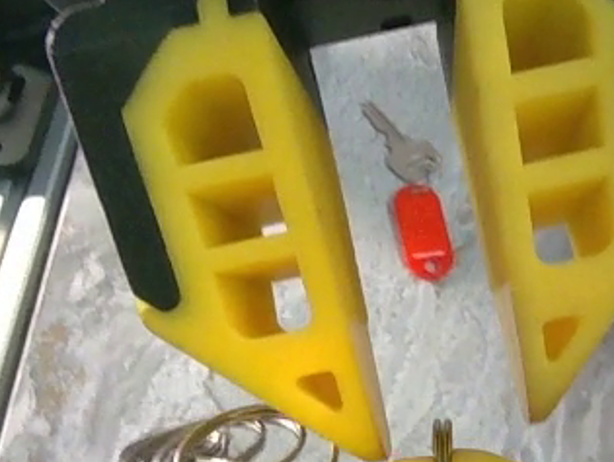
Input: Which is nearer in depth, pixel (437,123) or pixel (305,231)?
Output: Pixel (305,231)
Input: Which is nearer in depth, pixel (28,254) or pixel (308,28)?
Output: Pixel (308,28)
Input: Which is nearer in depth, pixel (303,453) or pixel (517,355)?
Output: Pixel (517,355)
